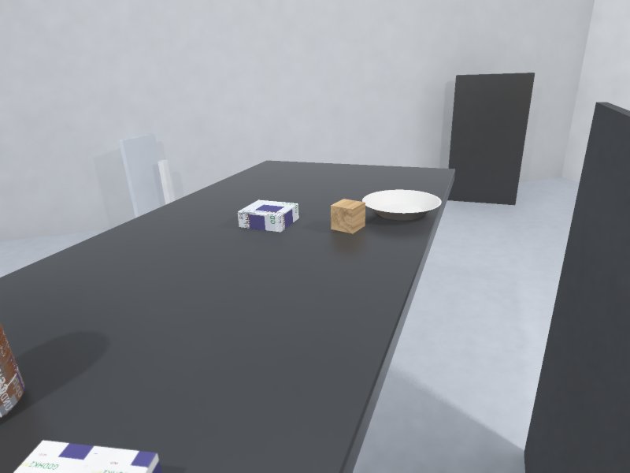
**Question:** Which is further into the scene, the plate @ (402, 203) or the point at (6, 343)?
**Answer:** The plate @ (402, 203)

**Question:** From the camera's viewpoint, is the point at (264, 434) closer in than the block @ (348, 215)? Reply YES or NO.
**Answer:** YES

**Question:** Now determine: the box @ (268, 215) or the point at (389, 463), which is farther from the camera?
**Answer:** The point at (389, 463)

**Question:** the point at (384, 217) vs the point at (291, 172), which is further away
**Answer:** The point at (291, 172)

